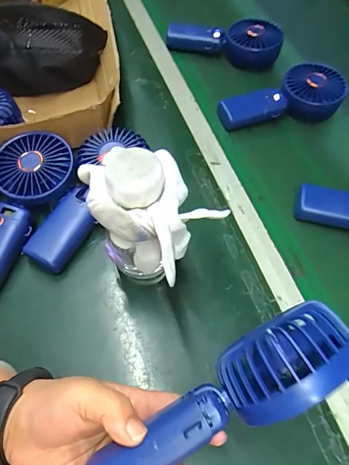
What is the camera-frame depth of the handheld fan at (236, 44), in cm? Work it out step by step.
Opposite edges: (165, 42), (283, 42)
Actual span across the line of sight ≈ 19.4 cm
Span in pixels = 283 - 165 = 118 px
Focal length ≈ 340 px
Distance = focal length × actual span / span in pixels = 340 × 19.4 / 118 = 55.9 cm
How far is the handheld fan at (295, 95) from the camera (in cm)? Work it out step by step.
Opposite edges: (218, 103), (347, 90)
Actual span across the line of sight ≈ 18.8 cm
Span in pixels = √((347 - 218)² + (103 - 90)²) = 130 px
Distance = focal length × actual span / span in pixels = 340 × 18.8 / 130 = 49.2 cm
